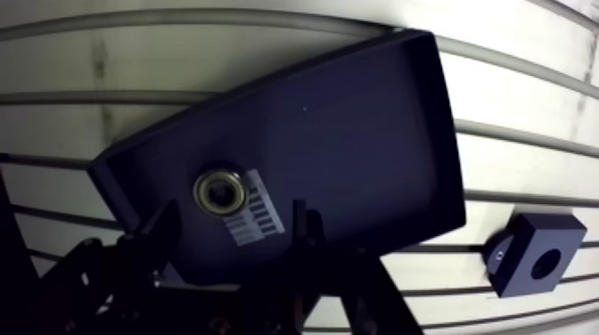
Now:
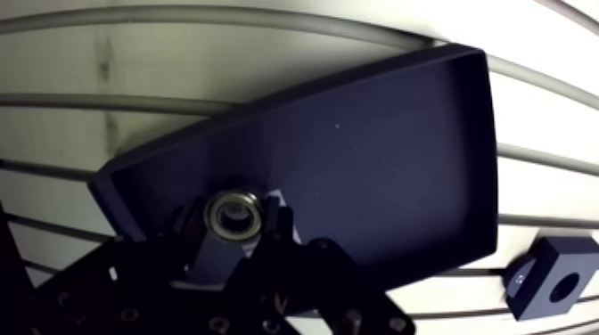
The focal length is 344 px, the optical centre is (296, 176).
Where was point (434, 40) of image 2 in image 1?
[393, 28]
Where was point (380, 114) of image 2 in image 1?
[344, 97]
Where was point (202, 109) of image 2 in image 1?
[187, 99]
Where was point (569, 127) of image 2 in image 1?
[535, 105]
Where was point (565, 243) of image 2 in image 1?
[542, 219]
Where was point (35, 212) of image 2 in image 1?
[38, 202]
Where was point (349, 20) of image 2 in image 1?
[314, 14]
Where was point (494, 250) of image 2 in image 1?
[464, 223]
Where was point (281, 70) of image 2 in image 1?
[253, 62]
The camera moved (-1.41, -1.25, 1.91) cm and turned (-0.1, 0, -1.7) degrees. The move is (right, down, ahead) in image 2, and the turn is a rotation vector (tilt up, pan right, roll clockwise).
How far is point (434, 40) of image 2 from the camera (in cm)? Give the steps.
Match in image 1: (393, 28)
Lens distortion: too large to triangulate
Depth by eye ≈ 16.1 cm
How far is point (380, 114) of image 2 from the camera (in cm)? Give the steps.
Match in image 1: (344, 97)
Lens distortion: small
Without the rotation = (344, 97) rotated by (0.1, 0, 1.7) degrees = (346, 98)
Parallax in x = 346 - 380 = -34 px
Pixels from centre = 346 - 296 = 50 px
Depth = (focal length * move right - pixels from centre * move ahead) / parallax = (344 * (-1.41) - 50 * 1.91) / (-34) = (-485.04 - 95.5) / (-34) = -580.54 / (-34) = 17.1 cm
